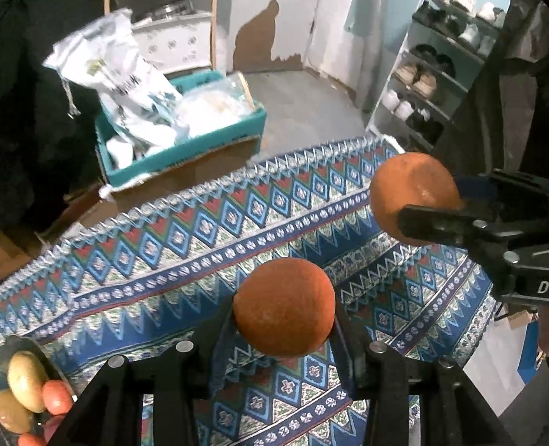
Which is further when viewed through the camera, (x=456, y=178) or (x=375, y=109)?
(x=375, y=109)

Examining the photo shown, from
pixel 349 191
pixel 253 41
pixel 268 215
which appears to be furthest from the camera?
pixel 253 41

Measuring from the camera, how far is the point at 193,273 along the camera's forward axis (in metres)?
0.260

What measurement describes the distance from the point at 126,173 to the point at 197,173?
0.515ft

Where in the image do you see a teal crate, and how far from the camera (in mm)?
[180,148], 403 mm

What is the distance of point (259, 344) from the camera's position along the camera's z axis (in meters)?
0.088

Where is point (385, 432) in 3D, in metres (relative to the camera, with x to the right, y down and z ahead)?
(0.027, 0.051, 0.036)

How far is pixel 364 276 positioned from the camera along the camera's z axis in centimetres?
29.4

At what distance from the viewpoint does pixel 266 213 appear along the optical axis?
315 millimetres

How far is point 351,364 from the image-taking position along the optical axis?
2.66 inches

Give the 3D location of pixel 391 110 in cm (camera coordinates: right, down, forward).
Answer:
(57.3, -56.9, 99.3)

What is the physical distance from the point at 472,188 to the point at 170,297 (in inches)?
11.90

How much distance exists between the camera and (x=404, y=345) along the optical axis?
0.772 ft

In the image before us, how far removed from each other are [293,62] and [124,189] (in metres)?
1.701

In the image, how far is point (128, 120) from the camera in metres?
0.383

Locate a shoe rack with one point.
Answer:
[436, 74]

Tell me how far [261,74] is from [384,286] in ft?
5.407

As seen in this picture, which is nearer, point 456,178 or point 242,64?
point 456,178

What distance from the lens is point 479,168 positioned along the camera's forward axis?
0.572 metres

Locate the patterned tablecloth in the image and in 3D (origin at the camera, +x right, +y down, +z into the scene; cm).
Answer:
(164, 249), at (-13.2, 3.0, 26.4)
